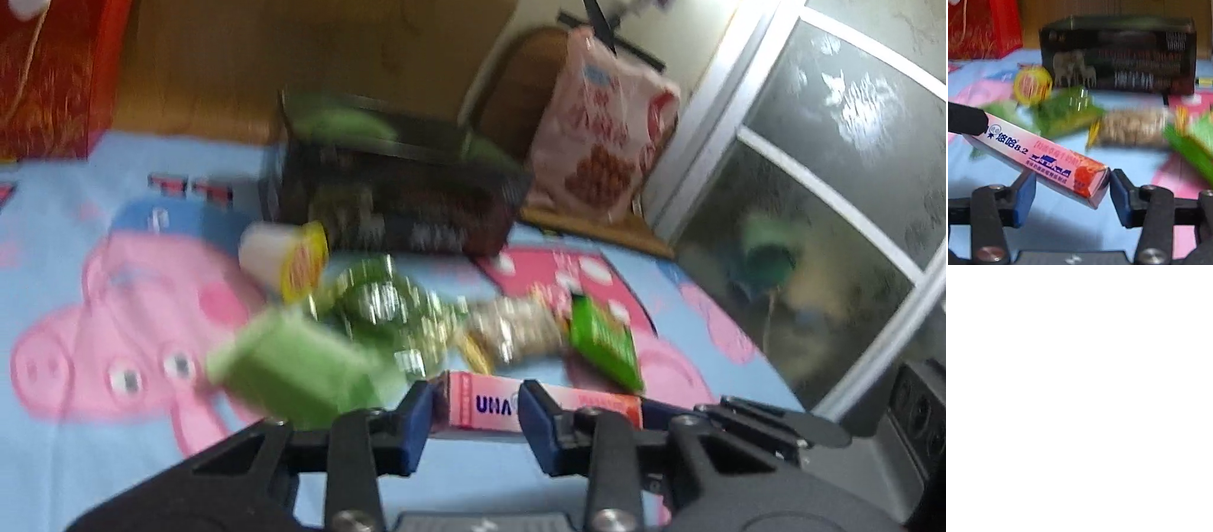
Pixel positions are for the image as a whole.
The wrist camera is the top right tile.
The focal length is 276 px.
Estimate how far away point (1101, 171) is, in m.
0.133
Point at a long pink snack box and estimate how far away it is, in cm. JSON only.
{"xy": [1042, 154], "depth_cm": 14.4}
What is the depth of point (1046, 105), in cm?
30.4
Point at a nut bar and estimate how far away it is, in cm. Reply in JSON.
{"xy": [1134, 128], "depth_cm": 24.0}
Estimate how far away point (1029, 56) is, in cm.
54.2
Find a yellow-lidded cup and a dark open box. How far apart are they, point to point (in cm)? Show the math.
Yellow-lidded cup: at (1033, 84), depth: about 32.4 cm
Dark open box: at (1119, 57), depth: about 32.5 cm
Offset in the image plane: about 10.8 cm
Depth offset = 32.5 - 32.4 = 0.1 cm
Distance = sqrt(offset in the image plane^2 + depth offset^2) = sqrt(10.8^2 + 0.1^2) = 10.8 cm
